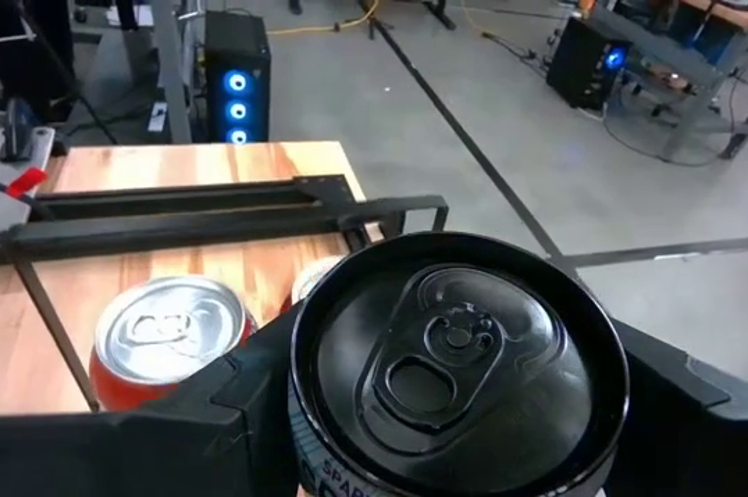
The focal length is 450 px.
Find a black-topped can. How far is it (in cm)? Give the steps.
Location: (459, 382)
Edge pixels: (292, 366), (626, 366)
Apparent span = 626 − 292 = 334 px
Physical span ≈ 5.7 cm
Depth = focal length × physical span ÷ apparent span = 450 × 5.7 ÷ 334 = 7.7 cm
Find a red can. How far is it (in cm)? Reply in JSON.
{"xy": [178, 319], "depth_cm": 18.1}
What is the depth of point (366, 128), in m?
2.443
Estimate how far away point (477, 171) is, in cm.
231.4
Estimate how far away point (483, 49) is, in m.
3.793
